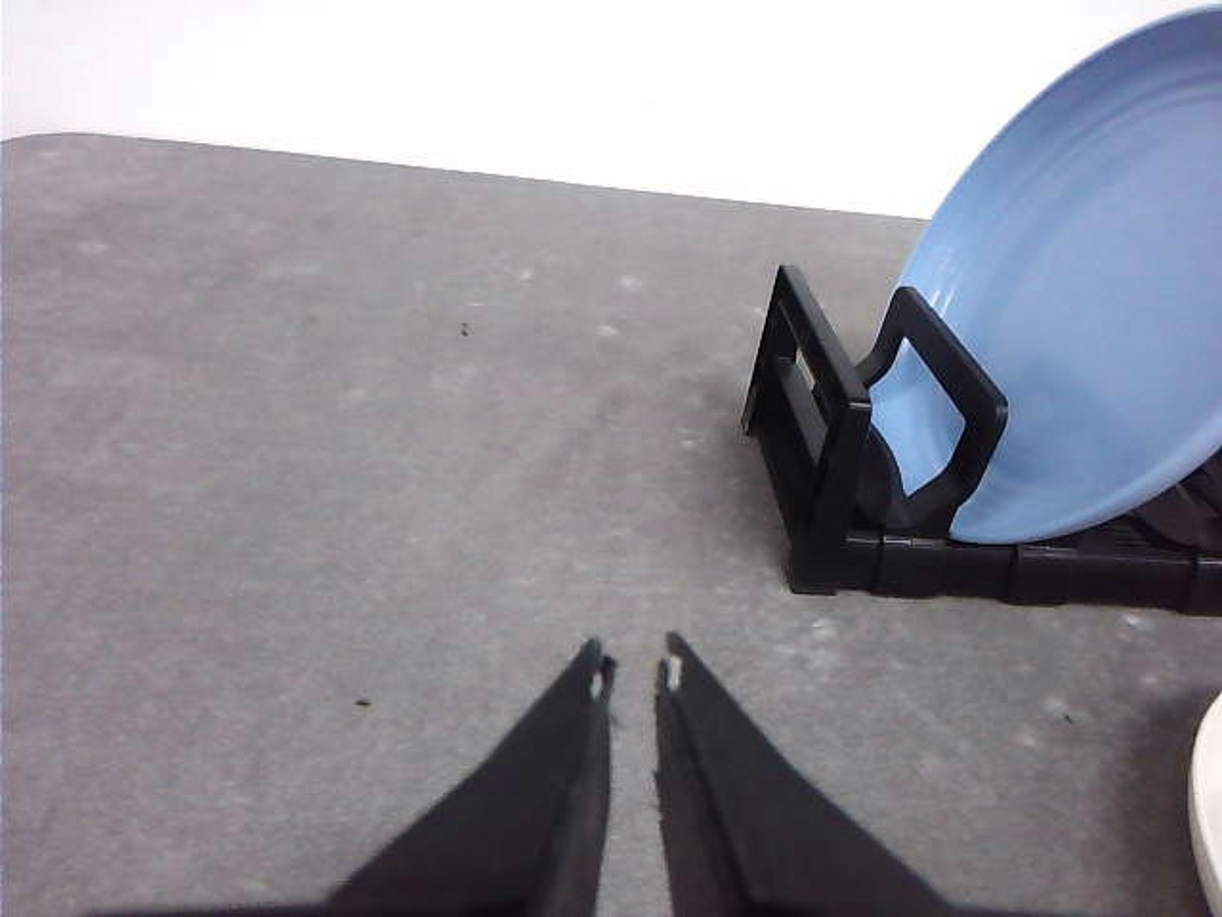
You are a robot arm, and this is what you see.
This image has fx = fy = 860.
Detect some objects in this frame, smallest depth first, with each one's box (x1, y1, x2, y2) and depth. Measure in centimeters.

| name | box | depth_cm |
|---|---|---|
| black dish rack | [743, 266, 1222, 615] | 30.3 |
| blue plate | [871, 8, 1222, 543] | 34.1 |

